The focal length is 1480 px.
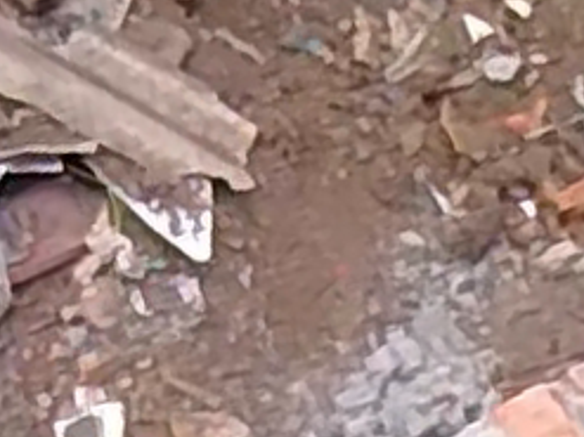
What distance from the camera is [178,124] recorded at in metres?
1.642

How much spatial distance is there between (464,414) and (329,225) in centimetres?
25.9

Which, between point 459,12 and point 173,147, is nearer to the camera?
point 173,147

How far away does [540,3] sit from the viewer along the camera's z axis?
1.850 m

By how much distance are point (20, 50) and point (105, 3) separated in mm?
134

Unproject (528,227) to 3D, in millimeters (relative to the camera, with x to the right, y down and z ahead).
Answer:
(276, 10, 1804)

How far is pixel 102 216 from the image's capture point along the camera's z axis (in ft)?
5.304

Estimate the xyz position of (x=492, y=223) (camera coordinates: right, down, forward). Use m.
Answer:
(0.236, 0.005, 1.802)

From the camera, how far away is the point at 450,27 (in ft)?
6.126

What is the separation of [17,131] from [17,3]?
14.3 cm

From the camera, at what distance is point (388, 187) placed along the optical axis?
5.924ft

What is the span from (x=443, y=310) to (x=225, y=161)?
0.311 meters

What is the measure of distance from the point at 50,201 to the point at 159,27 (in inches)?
10.40

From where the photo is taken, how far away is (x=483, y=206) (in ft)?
5.945

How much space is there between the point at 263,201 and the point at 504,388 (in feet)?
1.106

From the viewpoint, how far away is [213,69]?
5.723 feet

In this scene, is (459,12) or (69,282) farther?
(459,12)

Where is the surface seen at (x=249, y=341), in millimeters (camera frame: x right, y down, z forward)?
(-48, 137, 1666)

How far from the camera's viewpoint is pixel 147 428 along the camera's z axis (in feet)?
5.287

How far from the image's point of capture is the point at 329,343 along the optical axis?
5.607ft
